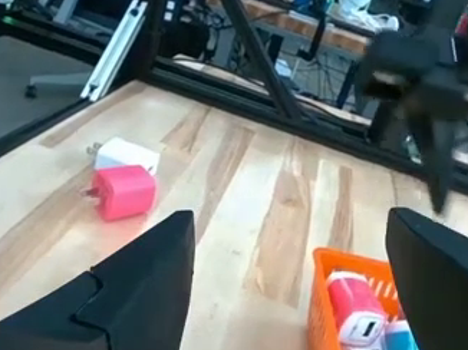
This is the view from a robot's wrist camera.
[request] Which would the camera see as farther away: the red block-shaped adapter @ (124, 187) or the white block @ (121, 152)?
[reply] the white block
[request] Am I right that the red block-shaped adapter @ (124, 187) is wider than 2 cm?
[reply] yes
